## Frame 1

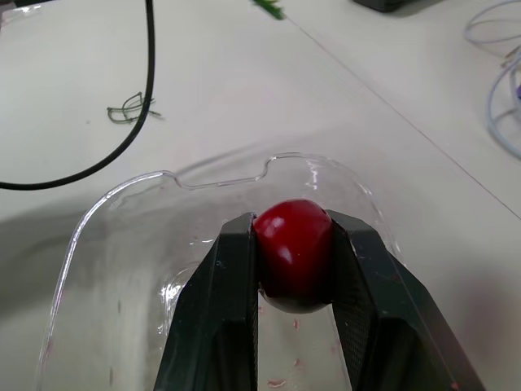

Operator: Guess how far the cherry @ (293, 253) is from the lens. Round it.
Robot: 8 cm
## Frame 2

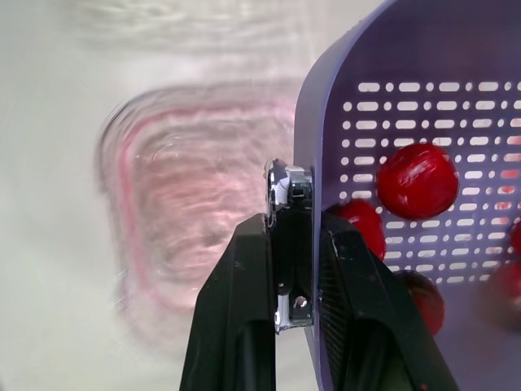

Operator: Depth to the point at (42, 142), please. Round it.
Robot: 21 cm
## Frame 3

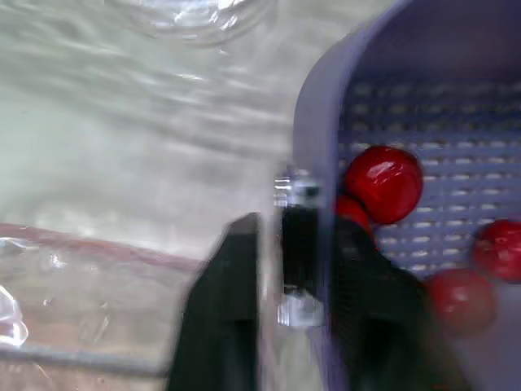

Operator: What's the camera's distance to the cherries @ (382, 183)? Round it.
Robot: 12 cm
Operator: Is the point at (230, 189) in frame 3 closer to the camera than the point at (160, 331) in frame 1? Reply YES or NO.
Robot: YES
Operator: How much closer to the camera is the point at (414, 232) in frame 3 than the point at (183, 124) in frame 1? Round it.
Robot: 18 cm
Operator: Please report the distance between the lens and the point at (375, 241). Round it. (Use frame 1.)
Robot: 7 cm
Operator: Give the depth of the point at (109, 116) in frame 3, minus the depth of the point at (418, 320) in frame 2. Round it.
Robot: 6 cm
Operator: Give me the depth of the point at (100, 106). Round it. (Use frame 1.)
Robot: 35 cm
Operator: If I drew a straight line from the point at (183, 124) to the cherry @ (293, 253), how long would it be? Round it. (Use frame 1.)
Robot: 27 cm
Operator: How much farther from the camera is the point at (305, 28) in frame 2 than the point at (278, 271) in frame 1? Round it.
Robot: 17 cm
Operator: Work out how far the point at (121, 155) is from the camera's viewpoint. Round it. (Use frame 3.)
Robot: 12 cm
